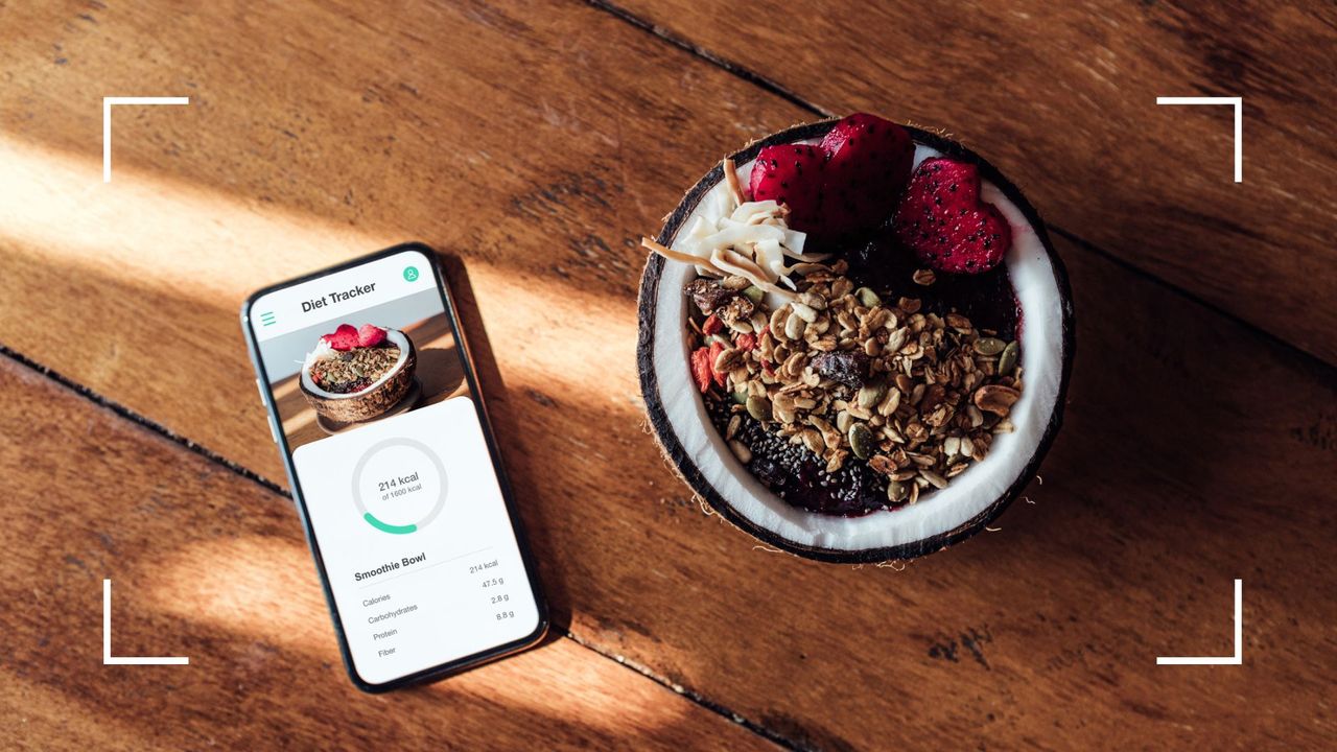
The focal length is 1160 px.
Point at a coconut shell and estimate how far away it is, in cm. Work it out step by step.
Pixel: (688, 465)
Endpoints: (636, 348), (1070, 372)
Apparent span = √((1070 - 636)² + (372 - 348)²) = 435 px
Physical span ≈ 13.0 cm
Distance from the camera = focal length · physical span / apparent span = 1160 · 13.0 / 435 = 34.7 cm
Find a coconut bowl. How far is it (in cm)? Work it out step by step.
Pixel: (882, 524)
Endpoints: (649, 417), (1070, 365)
Apparent span = √((1070 - 649)² + (417 - 365)²) = 424 px
Physical span ≈ 12.7 cm
Distance from the camera = focal length · physical span / apparent span = 1160 · 12.7 / 424 = 34.7 cm
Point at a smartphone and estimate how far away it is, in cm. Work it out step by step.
Pixel: (395, 469)
Endpoints: (330, 267), (454, 670)
Apparent span = √((454 - 330)² + (670 - 267)²) = 422 px
Physical span ≈ 15.2 cm
Distance from the camera = focal length · physical span / apparent span = 1160 · 15.2 / 422 = 41.8 cm
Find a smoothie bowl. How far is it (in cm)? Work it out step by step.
Pixel: (853, 341)
Endpoints: (786, 132), (925, 553)
Apparent span = √((925 - 786)² + (553 - 132)²) = 443 px
Physical span ≈ 13.3 cm
Distance from the camera = focal length · physical span / apparent span = 1160 · 13.3 / 443 = 34.8 cm
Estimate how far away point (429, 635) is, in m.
0.423
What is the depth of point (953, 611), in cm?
41.9
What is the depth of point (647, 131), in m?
0.422
